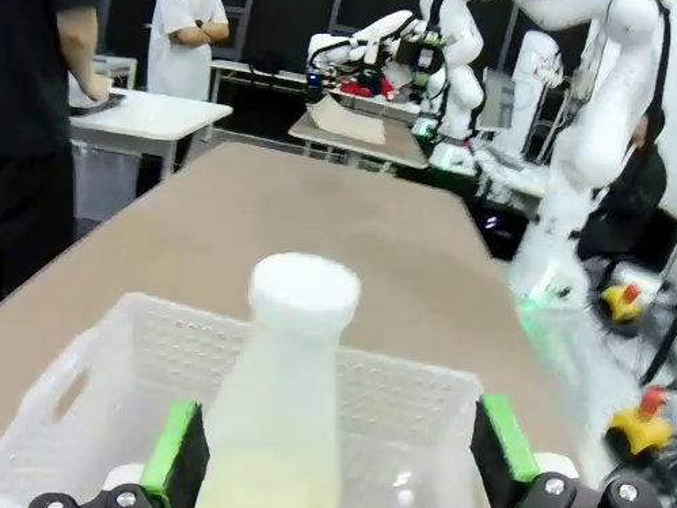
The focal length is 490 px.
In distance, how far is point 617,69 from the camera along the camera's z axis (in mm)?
857

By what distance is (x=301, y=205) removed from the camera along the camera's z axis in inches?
33.83

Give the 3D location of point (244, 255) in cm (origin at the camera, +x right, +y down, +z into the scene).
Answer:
(-12.2, 0.1, 63.1)

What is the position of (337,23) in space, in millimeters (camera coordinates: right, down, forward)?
(-15, -2255, 4442)

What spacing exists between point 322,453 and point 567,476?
17.4 cm

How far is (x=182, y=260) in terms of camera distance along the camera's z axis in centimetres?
57.5

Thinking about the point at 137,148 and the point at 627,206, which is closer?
the point at 137,148

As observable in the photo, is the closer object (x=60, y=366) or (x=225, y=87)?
(x=60, y=366)

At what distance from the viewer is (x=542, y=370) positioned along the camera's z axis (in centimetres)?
54.6

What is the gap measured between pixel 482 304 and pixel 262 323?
0.510 metres

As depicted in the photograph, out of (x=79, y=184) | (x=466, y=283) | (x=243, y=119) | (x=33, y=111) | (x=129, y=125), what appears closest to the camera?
(x=466, y=283)

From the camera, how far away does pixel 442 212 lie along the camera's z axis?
3.371 ft

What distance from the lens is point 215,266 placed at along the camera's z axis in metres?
0.586

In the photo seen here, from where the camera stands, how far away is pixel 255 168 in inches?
39.80

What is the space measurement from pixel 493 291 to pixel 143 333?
1.736ft

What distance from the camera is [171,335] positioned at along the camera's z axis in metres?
0.359

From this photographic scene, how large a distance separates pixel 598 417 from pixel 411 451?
1.707ft

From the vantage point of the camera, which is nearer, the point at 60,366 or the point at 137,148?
the point at 60,366

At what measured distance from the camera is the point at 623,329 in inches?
39.95

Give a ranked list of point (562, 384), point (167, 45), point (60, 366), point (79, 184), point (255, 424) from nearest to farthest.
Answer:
point (255, 424) < point (60, 366) < point (562, 384) < point (167, 45) < point (79, 184)

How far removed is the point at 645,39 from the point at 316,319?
96.3 cm

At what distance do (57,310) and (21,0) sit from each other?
0.720 metres

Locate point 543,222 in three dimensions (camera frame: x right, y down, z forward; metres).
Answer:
(0.447, -0.071, 1.009)
